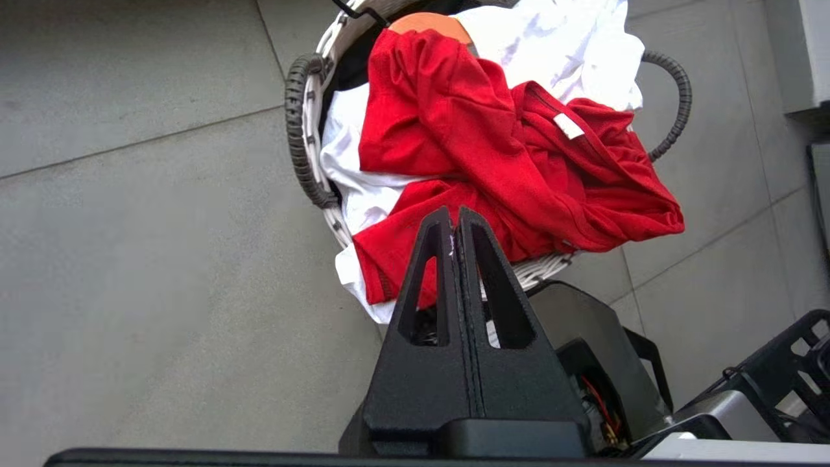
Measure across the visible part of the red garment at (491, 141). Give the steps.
Physical size: about 25.7 cm
Edges: (364, 170), (620, 112)
Size in pixels = sqrt((620 - 364)^2 + (170 - 112)^2) = 262 px
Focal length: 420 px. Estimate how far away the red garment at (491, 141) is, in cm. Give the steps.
Depth = focal length * physical size / size in pixels = 420 * 25.7 / 262 = 41.2 cm
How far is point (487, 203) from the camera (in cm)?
39.9
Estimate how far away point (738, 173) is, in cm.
114.7
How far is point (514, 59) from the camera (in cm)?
42.7
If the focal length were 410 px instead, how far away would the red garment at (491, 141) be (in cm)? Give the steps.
Depth = focal length * physical size / size in pixels = 410 * 25.7 / 262 = 40.2 cm
